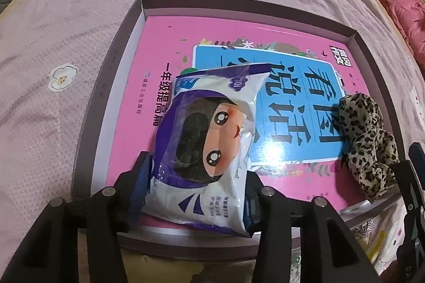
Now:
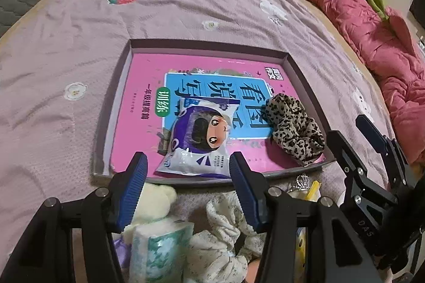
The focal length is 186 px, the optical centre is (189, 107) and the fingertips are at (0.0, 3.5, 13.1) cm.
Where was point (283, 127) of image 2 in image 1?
[364, 149]
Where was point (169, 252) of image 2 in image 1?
out of view
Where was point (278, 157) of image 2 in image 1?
[347, 190]
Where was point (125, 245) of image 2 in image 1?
out of view
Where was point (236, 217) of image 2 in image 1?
out of view
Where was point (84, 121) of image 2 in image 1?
[71, 123]
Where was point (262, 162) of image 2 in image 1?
[328, 198]
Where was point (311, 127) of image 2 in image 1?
[390, 149]
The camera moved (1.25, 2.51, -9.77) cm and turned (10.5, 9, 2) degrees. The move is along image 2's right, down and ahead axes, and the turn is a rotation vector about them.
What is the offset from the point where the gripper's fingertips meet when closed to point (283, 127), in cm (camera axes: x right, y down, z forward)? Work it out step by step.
Match in image 1: (364, 149)
Lens distortion: too large to triangulate
Estimated depth: about 21.1 cm
Right of the camera: about 11.8 cm
Down from the camera: about 2.5 cm
Offset = (right, down, depth) - fingertips = (11.8, 2.5, 21.1) - (0.0, 3.5, 13.1) = (11.8, -1.0, 8.0) cm
If I closed now, would that point be between the fingertips? no
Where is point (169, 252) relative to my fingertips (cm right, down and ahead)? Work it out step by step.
Match in image 1: out of view, so can't triangulate
Estimated depth: about 10.5 cm
Right of the camera: about -1.5 cm
Down from the camera: about 10.7 cm
Offset = (right, down, depth) - fingertips = (-1.5, 10.7, 10.5) - (0.0, 3.5, 13.1) = (-1.5, 7.2, -2.6) cm
If I closed now, would that point be between the fingertips? no
